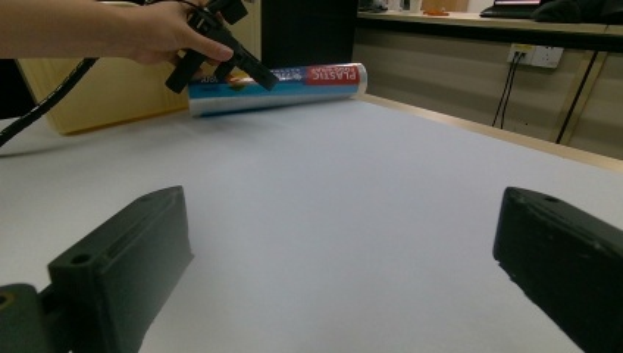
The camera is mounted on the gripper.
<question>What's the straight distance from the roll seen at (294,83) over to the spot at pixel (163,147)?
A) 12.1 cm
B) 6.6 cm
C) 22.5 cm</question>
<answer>C</answer>
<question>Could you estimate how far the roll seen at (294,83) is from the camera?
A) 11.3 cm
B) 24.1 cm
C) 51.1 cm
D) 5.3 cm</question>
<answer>C</answer>
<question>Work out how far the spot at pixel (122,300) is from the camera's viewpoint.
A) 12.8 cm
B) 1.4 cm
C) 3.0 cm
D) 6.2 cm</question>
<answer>D</answer>
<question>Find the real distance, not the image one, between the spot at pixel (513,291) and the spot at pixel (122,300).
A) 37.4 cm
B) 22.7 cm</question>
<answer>B</answer>
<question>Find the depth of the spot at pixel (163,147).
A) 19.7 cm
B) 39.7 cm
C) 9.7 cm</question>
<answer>B</answer>
